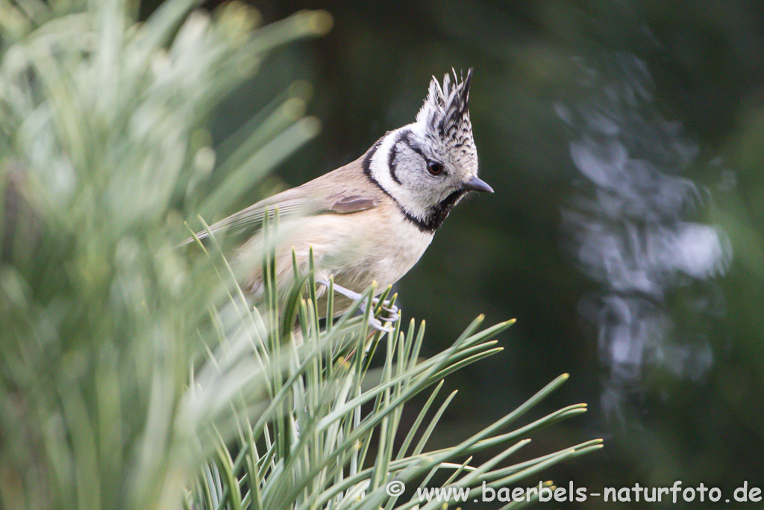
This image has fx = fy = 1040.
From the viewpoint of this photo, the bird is 0.255 meters away.
